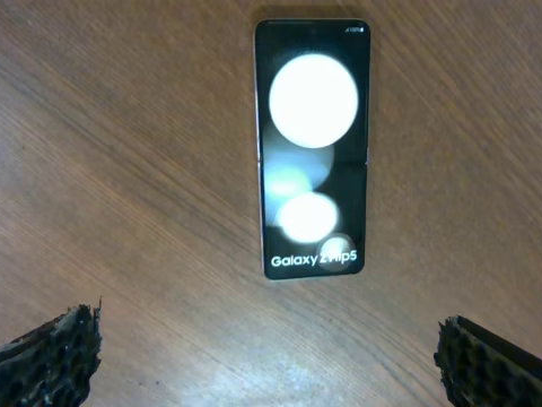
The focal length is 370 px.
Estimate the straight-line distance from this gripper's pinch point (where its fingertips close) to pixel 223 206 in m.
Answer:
0.15

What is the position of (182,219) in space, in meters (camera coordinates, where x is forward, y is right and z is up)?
(0.240, -0.058, -0.011)

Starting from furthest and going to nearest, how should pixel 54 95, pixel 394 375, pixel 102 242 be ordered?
pixel 394 375 > pixel 102 242 > pixel 54 95

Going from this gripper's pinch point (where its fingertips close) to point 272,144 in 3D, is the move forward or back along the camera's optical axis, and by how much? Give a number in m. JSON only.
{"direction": "forward", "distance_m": 0.134}

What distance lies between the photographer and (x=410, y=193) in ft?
0.84

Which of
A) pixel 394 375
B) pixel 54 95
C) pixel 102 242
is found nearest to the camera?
pixel 54 95

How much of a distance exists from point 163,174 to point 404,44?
17.5 cm

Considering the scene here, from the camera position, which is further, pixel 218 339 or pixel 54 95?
pixel 218 339

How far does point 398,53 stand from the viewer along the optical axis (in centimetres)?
23.4

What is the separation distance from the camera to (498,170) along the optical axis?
259 mm

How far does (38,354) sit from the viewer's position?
72 mm

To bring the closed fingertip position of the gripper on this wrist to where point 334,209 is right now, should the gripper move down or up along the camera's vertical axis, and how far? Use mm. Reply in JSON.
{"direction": "up", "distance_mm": 30}

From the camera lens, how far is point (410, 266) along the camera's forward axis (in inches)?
10.51

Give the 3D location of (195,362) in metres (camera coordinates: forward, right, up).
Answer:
(0.263, -0.054, -0.114)

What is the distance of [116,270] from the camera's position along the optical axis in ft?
0.79

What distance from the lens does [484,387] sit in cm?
7.9

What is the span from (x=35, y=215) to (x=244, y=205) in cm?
13.0

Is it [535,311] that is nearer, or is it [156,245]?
[156,245]

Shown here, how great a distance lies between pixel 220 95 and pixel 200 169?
4.7cm

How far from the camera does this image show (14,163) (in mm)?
221

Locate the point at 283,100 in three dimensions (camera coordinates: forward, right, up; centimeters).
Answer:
(22.3, 0.8, 6.3)

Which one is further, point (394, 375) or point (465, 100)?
point (394, 375)

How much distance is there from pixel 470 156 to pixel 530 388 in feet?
0.73

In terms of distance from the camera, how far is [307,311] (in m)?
0.27

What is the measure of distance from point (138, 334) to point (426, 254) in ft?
0.70

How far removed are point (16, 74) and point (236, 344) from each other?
220 millimetres

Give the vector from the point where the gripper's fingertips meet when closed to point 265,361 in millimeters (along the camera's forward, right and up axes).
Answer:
(174, -4, -82)
